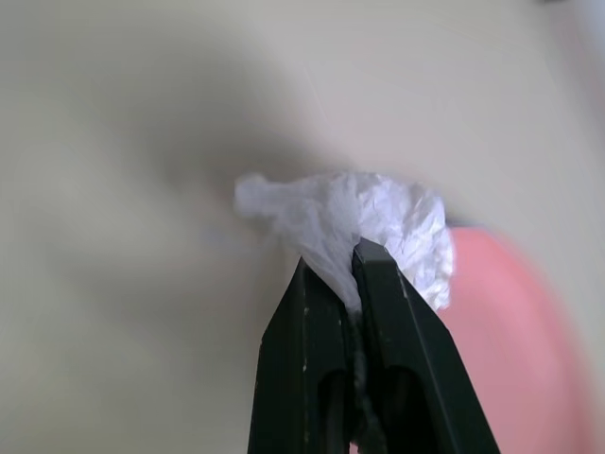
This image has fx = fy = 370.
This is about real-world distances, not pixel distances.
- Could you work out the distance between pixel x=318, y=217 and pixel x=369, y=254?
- approx 1.7 cm
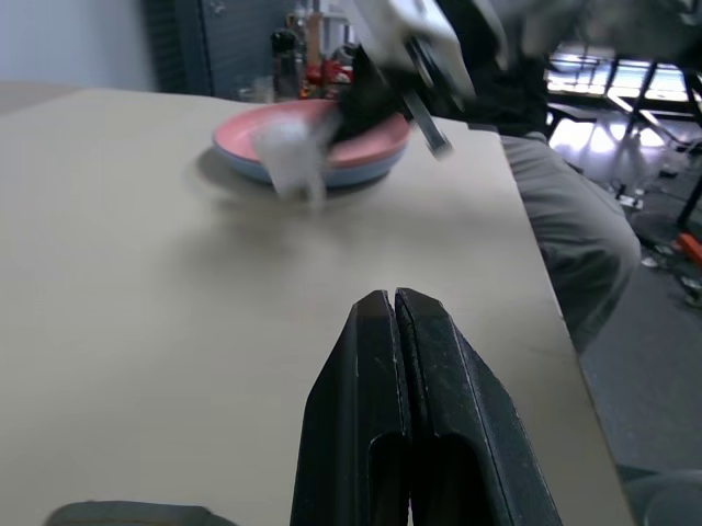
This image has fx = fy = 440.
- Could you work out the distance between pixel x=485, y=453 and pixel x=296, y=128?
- approx 26.9 cm
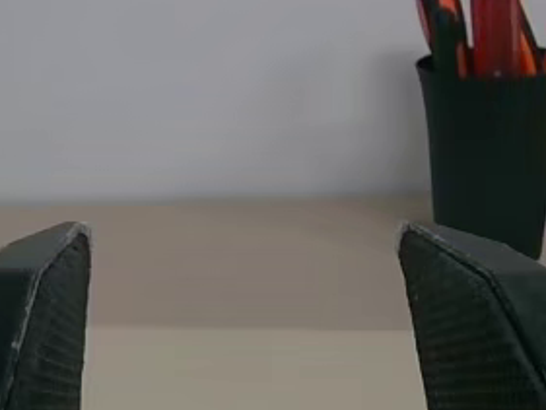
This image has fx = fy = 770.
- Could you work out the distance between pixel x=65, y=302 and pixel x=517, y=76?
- approx 39.6 cm
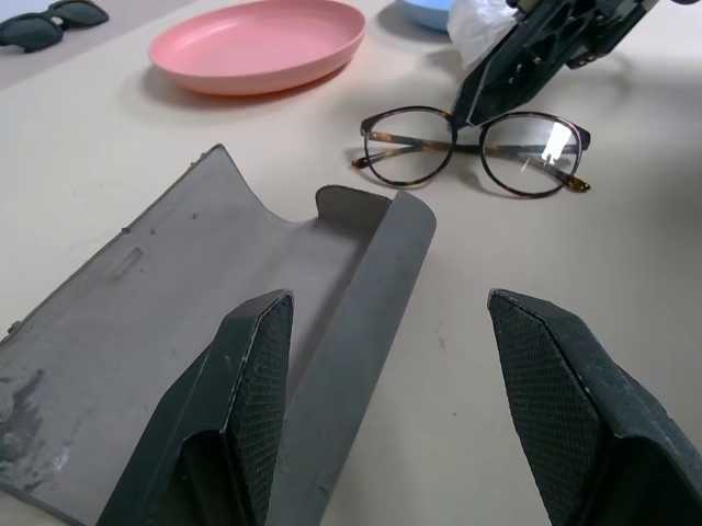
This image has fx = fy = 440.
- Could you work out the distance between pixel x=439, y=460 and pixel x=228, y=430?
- approx 9.4 cm
